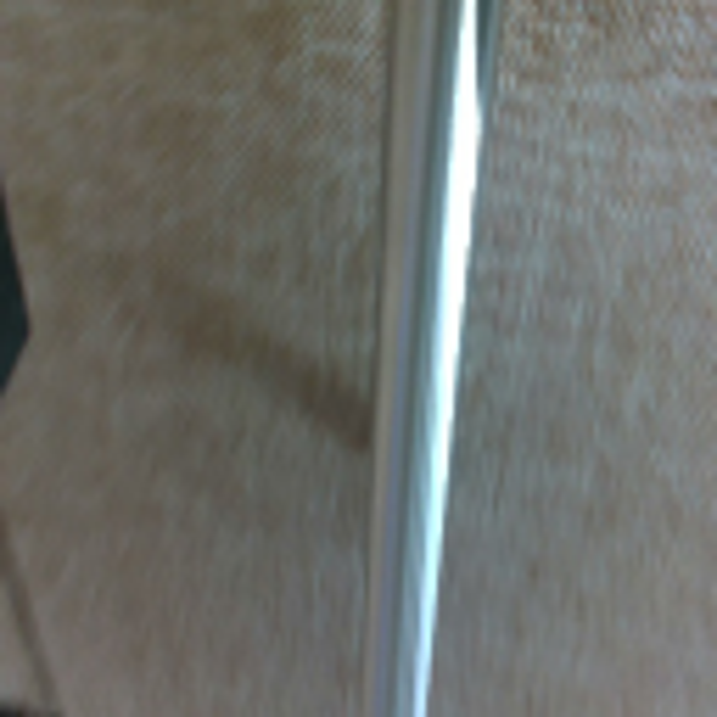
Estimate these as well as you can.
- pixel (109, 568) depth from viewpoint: 17.2 cm
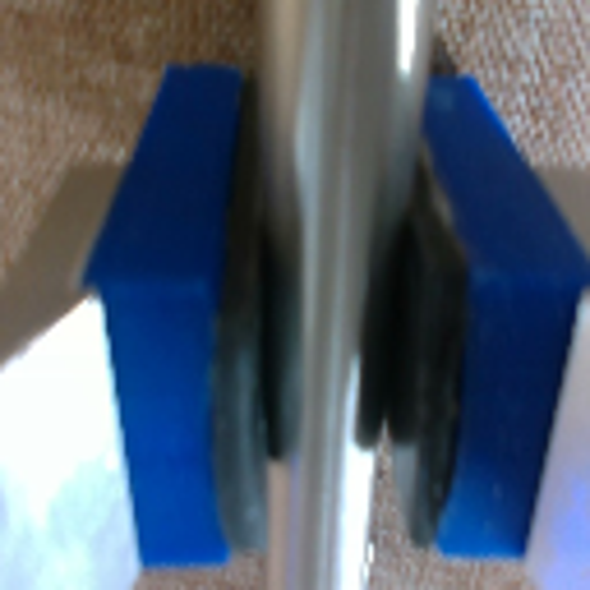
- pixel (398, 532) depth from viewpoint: 11.2 cm
